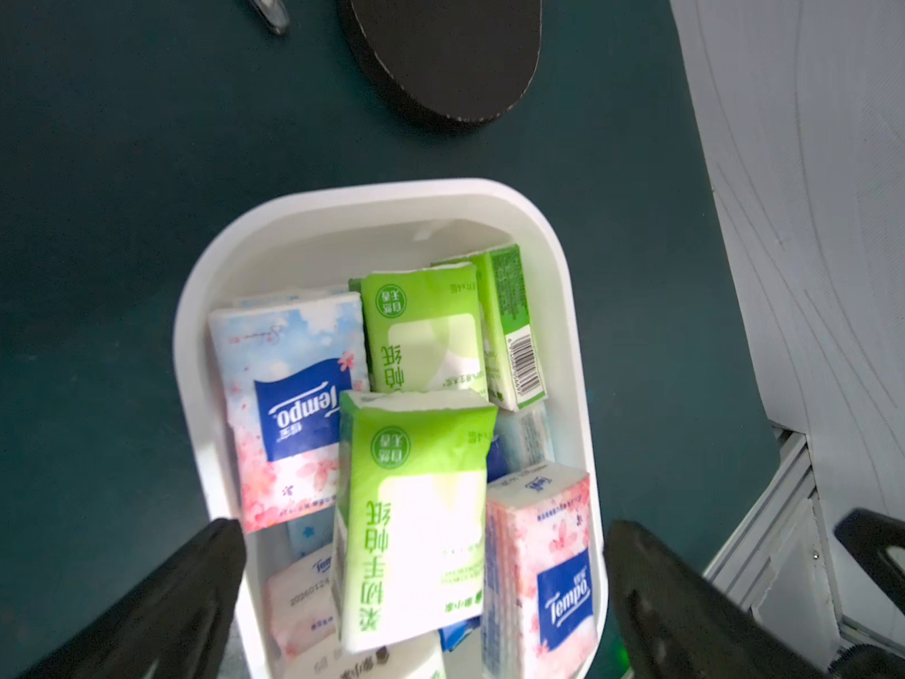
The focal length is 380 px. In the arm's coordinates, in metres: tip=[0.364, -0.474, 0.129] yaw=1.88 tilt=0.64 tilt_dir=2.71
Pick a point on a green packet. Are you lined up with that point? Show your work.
Green packet: pixel (410, 517)
Spot straight below the gripper: (390, 502)
Gap right in the image ≈ 0.007 m
Gap up in the image ≈ -0.005 m
Image right, in the arm's axes = (cos(yaw), sin(yaw)) = (cos(1.88), sin(1.88)) = (-0.304, 0.953)
Image up, in the arm's axes = (-sin(yaw), cos(yaw)) = (-0.953, -0.304)
Move = gap right × image right + gap up × image up = 0.007 × (-0.304, 0.953) + (-0.005) × (-0.953, -0.304) = (0.003, 0.008) m
Target = tip + move = (0.364, -0.474) + (0.003, 0.008) = (0.367, -0.466) m
Distance to move = √(0.003² + 0.008²) = 0.009 m
Lined up (within 0.02 m)? 0.009 < 0.02, so yes
